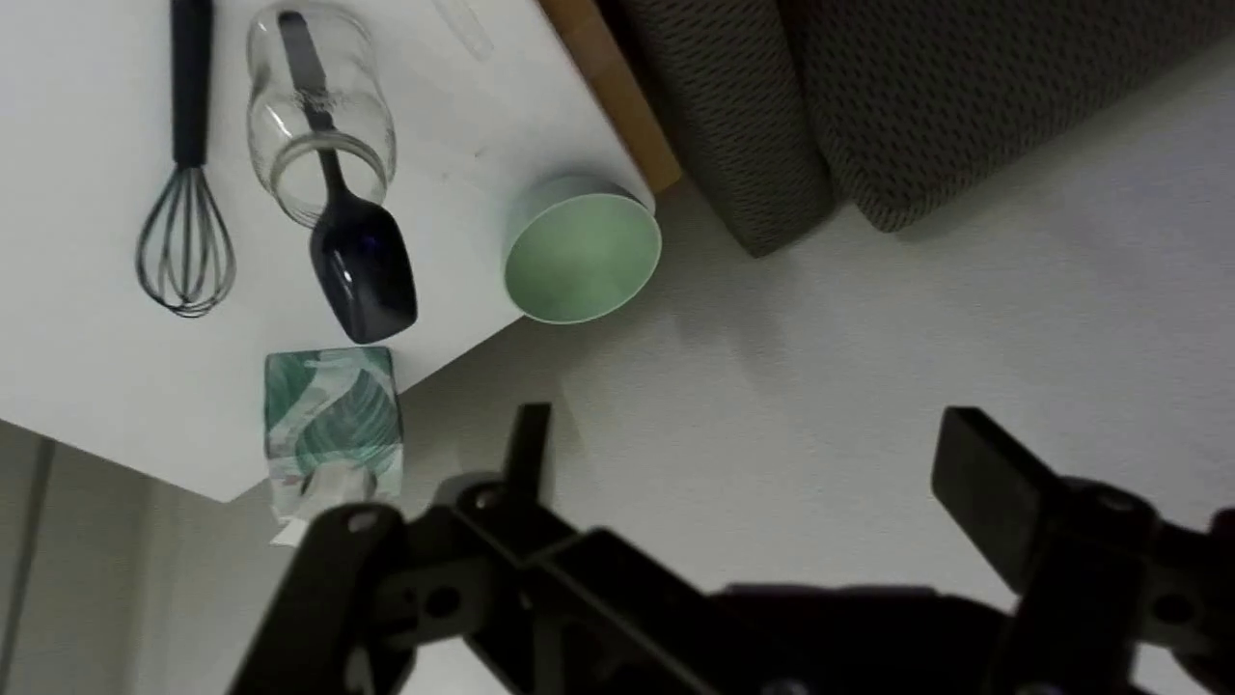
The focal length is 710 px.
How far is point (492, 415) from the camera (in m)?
1.072
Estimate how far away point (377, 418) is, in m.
0.687
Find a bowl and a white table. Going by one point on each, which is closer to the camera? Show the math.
Bowl: pixel (585, 258), depth ≈ 69.2 cm
White table: pixel (86, 241), depth ≈ 55.1 cm
Comparison: 55.1 < 69.2
Closer: white table
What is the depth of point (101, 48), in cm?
45.5
